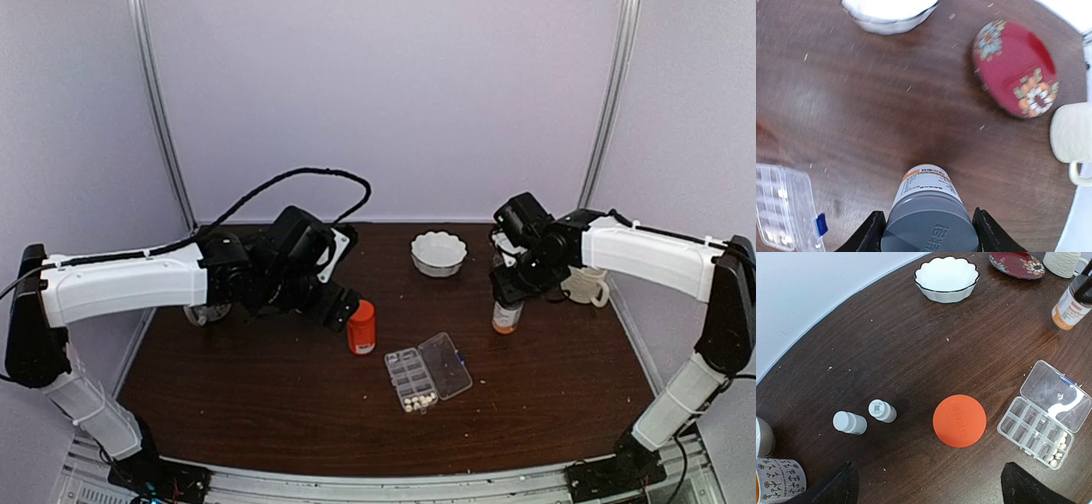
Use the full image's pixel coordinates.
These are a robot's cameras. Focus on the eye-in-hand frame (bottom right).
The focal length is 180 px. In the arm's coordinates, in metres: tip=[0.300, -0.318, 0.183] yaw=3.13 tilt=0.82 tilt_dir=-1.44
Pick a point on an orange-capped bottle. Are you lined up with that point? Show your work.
Orange-capped bottle: at (960, 420)
Where the gripper would land if it went straight down: (946, 460)
Error right in the image ≈ 0.019 m
Error up in the image ≈ 0.043 m
Image right, in the arm's axes = (cos(yaw), sin(yaw)) = (cos(3.13), sin(3.13)) = (-1.000, 0.012)
Image up, in the arm's axes = (-sin(yaw), cos(yaw)) = (-0.012, -1.000)
Move = error right × image right + error up × image up = 0.019 × (-1.000, 0.012) + 0.043 × (-0.012, -1.000) = (-0.020, -0.043) m
Goal = tip + move = (0.300, -0.318) + (-0.020, -0.043) = (0.280, -0.361) m
Distance to move = √((-0.020)² + (-0.043)²) = 0.047 m
Lined up (within 0.02 m)? 0.047 ≥ 0.02, so no
